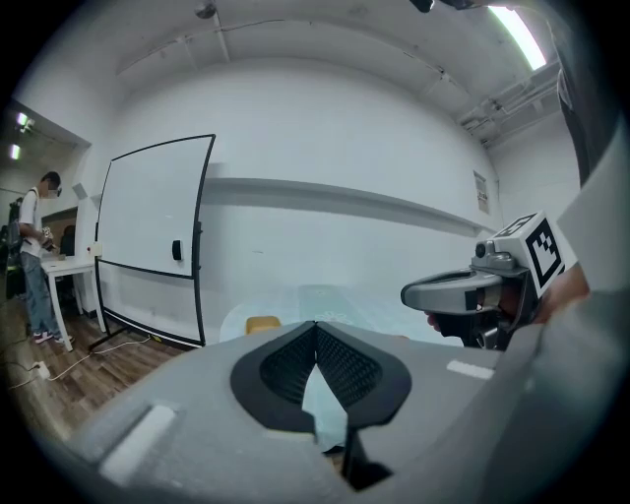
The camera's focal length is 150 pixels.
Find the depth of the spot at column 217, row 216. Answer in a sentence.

In camera coordinates, the spot at column 217, row 216 has a depth of 103.7 cm.

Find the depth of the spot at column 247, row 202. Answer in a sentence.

In camera coordinates, the spot at column 247, row 202 has a depth of 106.9 cm.

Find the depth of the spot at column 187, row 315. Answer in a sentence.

In camera coordinates, the spot at column 187, row 315 has a depth of 100.5 cm.

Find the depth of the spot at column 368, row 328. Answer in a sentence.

In camera coordinates, the spot at column 368, row 328 has a depth of 53.8 cm.

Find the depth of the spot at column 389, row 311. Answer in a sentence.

In camera coordinates, the spot at column 389, row 311 has a depth of 69.3 cm.

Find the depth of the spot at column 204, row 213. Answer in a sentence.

In camera coordinates, the spot at column 204, row 213 has a depth of 101.8 cm.

